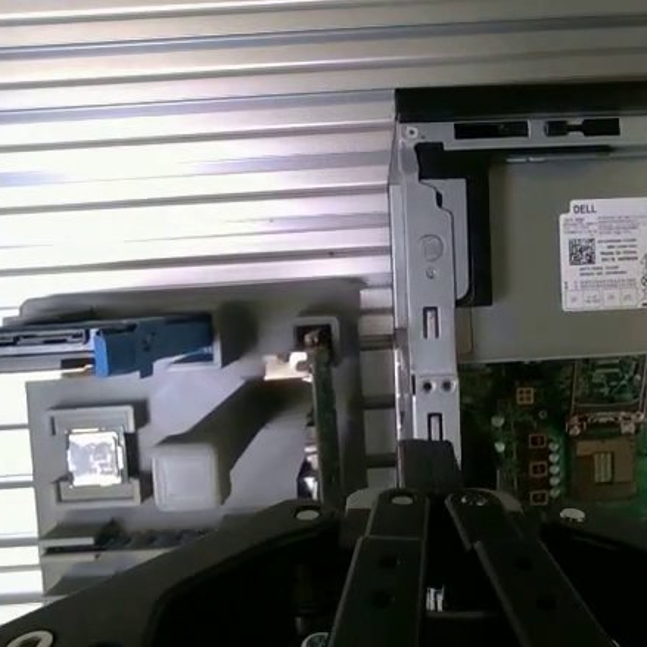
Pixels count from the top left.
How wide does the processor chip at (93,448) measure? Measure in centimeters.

approximately 3.6 cm

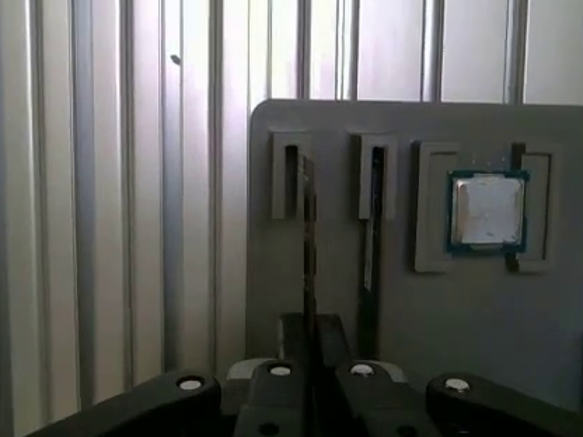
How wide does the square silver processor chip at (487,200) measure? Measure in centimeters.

approximately 3.2 cm

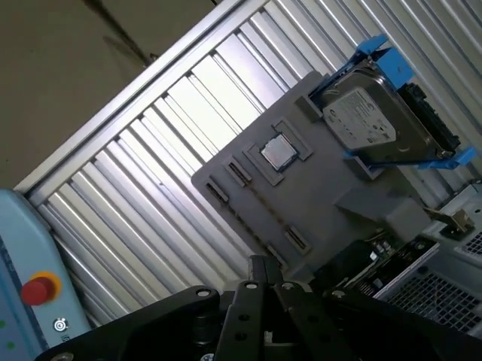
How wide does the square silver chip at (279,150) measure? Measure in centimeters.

approximately 3.4 cm

